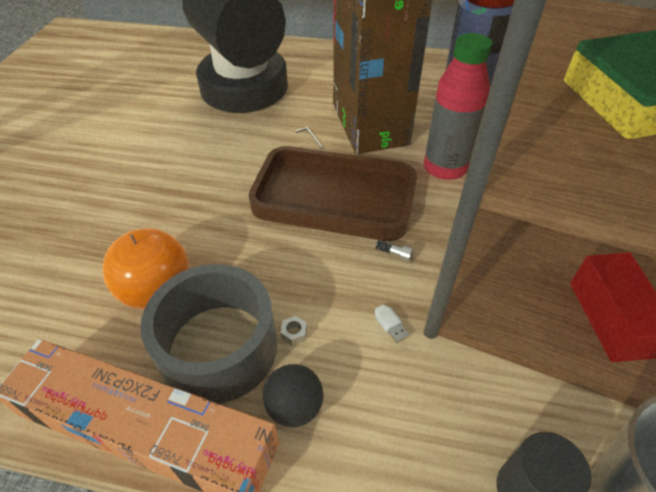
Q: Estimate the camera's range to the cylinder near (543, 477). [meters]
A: Roughly 0.270 m.
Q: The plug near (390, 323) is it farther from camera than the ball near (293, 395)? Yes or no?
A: Yes.
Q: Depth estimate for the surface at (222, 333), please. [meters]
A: Roughly 0.390 m.
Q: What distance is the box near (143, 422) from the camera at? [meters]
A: Roughly 0.305 m.
